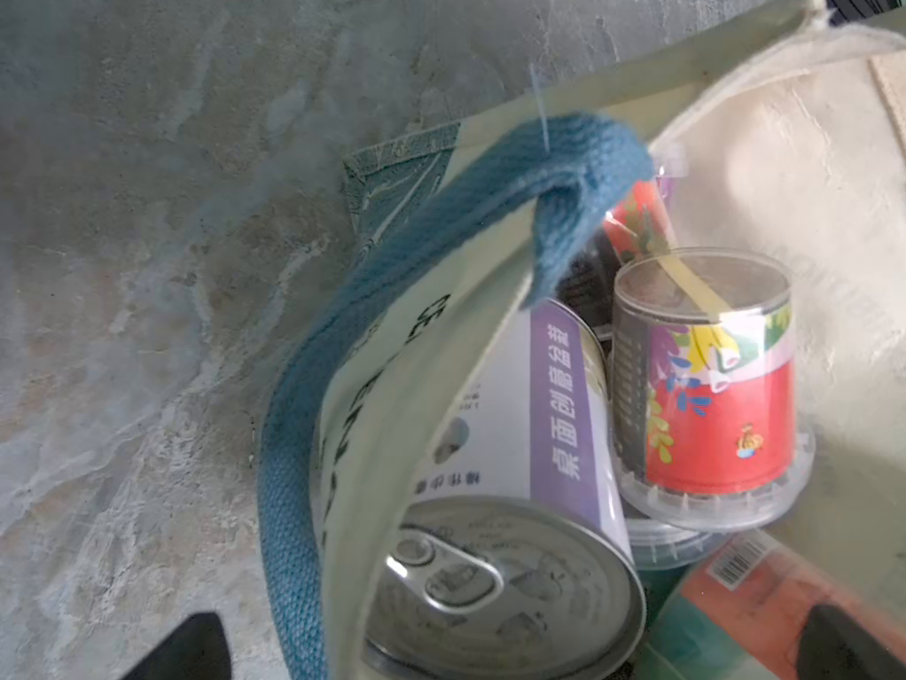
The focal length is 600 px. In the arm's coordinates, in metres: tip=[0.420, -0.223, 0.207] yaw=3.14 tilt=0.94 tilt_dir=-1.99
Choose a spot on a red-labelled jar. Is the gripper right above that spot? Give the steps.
Red-labelled jar: at (713, 392)
Spot straight below the gripper: (294, 568)
Gap right in the image ~ 0.088 m
Gap up in the image ~ 0.050 m
Image right, in the arm's axes = (cos(yaw), sin(yaw)) = (cos(3.14), sin(3.14)) = (-1.000, 0.002)
Image up, in the arm's axes = (-sin(yaw), cos(yaw)) = (-0.002, -1.000)
Move = gap right * image right + gap up * image up = 0.088 * (-1.000, 0.002) + 0.050 * (-0.002, -1.000) = (-0.088, -0.050) m
Target = tip + move = (0.420, -0.223) + (-0.088, -0.050) = (0.332, -0.273) m
Length of the move = sqrt((-0.088)**2 + (-0.050)**2) = 0.101 m
Lined up (within 0.02 m)? 0.101 >= 0.02, so no
